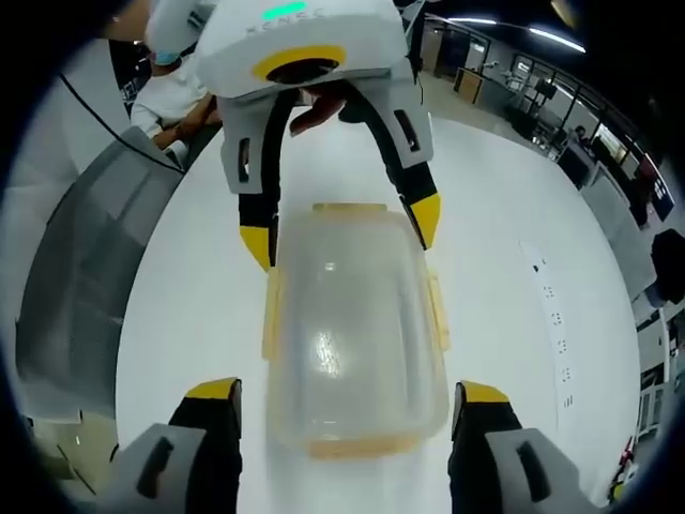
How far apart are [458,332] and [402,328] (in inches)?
2.49

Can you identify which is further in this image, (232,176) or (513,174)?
(513,174)

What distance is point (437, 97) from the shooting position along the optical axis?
105.07 inches

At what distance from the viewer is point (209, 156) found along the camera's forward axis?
352 mm

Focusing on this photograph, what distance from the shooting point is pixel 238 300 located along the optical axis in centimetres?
21.6

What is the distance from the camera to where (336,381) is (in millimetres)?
184

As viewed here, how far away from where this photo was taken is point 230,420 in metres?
0.067

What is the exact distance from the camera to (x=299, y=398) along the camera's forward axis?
6.87 inches

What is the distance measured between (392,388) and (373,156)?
343 mm

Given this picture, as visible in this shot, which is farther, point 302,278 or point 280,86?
point 302,278

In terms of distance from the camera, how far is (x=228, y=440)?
57mm

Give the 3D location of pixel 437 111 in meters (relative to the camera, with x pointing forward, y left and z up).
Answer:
(2.261, -1.258, 2.165)

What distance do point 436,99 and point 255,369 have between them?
411.0cm

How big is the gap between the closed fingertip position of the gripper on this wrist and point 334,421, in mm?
85

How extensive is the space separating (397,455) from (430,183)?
22.1 centimetres

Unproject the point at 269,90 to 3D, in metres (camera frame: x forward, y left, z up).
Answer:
(0.078, 0.036, 0.088)

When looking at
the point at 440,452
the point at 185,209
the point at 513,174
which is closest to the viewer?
the point at 440,452

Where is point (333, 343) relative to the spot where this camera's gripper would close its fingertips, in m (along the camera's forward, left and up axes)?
(0.073, 0.020, -0.009)

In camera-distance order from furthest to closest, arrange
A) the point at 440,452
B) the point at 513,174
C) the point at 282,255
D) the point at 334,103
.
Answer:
the point at 513,174 → the point at 282,255 → the point at 440,452 → the point at 334,103

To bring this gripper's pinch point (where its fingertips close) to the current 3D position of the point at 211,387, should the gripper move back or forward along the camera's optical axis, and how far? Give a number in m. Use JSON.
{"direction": "back", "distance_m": 0.046}

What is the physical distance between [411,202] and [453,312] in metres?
0.143

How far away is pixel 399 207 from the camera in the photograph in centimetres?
28.8

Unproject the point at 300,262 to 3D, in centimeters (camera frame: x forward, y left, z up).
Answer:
(23.9, 4.6, 1.1)

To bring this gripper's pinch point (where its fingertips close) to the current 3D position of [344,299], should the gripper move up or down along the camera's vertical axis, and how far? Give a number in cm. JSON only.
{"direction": "up", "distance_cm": 3.0}

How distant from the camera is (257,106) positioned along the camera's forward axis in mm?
88

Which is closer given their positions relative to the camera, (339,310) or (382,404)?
(382,404)

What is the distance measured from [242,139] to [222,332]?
0.178 metres
